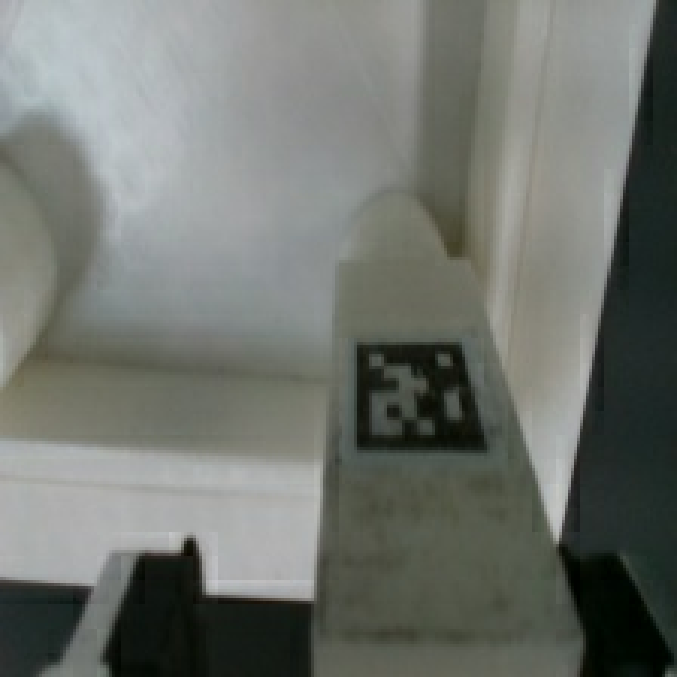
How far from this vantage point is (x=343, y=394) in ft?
0.273

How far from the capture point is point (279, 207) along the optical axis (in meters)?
0.136

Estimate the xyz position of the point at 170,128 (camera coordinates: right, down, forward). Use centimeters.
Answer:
(-4.7, -3.1, 13.0)

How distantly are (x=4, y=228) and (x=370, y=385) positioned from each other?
10.3cm

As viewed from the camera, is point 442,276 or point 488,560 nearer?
point 488,560

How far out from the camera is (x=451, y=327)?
9.4cm

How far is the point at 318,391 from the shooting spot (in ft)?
0.475

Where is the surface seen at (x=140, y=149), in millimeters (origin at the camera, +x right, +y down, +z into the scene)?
(-56, -28, 132)

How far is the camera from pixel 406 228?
0.125 m

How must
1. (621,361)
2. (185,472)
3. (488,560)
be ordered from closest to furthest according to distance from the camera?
(488,560) < (185,472) < (621,361)

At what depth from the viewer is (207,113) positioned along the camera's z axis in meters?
0.129

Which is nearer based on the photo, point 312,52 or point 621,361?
point 312,52

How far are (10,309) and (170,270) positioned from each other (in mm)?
39

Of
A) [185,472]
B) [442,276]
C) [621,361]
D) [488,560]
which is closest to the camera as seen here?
[488,560]

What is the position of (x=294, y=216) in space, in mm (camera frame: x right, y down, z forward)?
(-14, -19, 136)

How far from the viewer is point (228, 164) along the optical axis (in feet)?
0.436

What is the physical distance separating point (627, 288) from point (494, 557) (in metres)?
0.106

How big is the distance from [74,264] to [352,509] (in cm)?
11.1

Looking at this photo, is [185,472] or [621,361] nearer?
[185,472]

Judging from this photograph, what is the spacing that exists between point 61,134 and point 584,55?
0.131 m

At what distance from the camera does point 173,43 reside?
125 millimetres

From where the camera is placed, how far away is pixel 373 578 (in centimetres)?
6.0

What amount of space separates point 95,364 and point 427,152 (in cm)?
10.6
